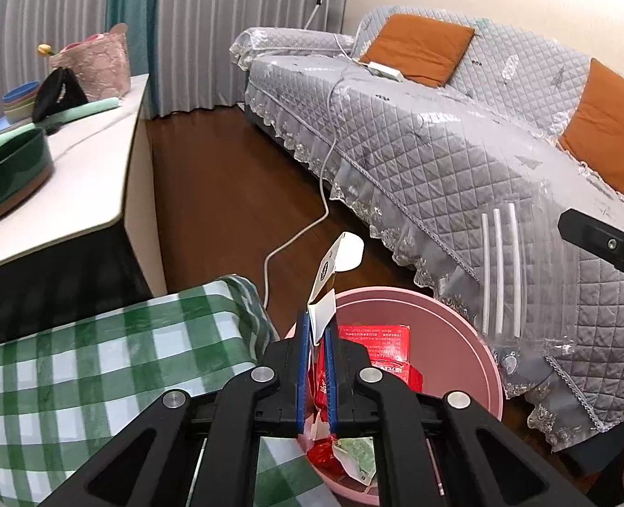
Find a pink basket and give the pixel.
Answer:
(95, 62)

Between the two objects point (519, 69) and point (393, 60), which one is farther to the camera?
point (393, 60)

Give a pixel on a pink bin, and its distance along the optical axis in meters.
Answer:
(466,344), 0.298 meters

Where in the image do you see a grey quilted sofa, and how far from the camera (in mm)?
(456, 155), 455 mm

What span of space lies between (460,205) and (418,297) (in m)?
0.256

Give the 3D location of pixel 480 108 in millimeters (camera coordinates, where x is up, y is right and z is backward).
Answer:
(515, 598, -784)

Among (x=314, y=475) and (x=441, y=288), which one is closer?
(x=314, y=475)

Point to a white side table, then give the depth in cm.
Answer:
[86,169], 23.7 cm

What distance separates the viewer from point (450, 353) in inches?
12.53

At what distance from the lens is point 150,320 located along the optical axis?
0.227 metres

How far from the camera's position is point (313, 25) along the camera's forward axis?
1549mm

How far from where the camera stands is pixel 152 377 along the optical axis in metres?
0.190

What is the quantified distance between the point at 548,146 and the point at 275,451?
0.947 meters

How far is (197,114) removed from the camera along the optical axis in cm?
169.1

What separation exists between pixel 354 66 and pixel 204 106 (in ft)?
3.921

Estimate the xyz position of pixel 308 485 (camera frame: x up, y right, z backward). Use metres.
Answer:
(-0.160, -0.003, -0.147)

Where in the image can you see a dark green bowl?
(8, 182)

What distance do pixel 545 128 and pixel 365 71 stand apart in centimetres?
74.7

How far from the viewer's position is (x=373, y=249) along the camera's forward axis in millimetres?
807

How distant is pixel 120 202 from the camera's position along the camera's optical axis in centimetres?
19.6

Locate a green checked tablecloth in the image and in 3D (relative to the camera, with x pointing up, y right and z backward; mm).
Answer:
(86, 363), at (-99, -202, -181)

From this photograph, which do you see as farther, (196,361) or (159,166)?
(159,166)

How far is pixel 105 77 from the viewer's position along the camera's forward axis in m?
0.448
